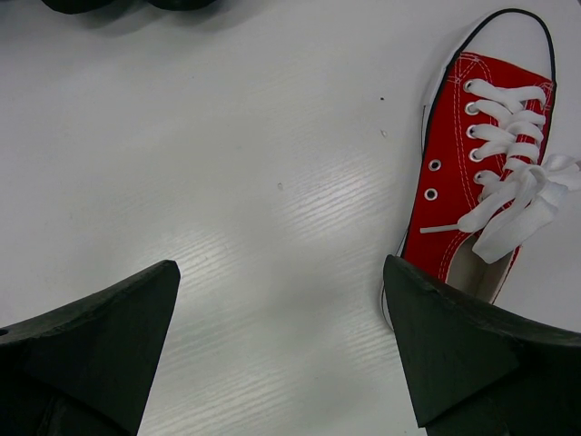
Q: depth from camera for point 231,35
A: The camera is separated from point 231,35 by 29.4cm.
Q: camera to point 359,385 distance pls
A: Looking through the camera, point 359,385 is about 26.3cm away.
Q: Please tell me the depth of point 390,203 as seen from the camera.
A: From the viewpoint of this photo, point 390,203 is 27.7cm away.
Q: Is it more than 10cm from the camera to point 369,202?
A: Yes.
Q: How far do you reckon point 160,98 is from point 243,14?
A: The estimated distance from point 243,14 to point 160,98 is 9.8cm.
